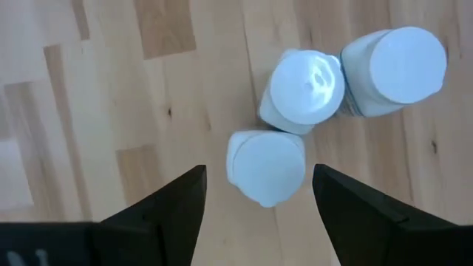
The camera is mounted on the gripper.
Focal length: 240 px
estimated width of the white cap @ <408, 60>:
4 cm
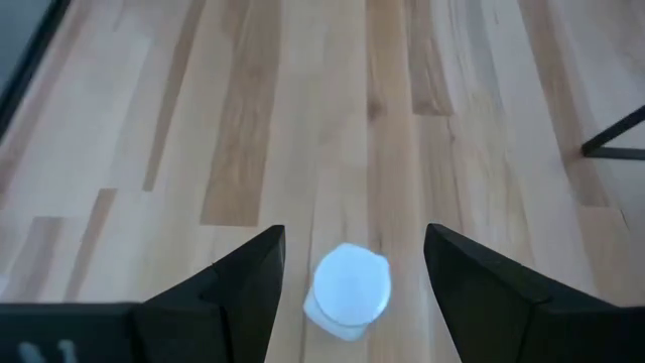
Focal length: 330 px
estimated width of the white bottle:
4 cm
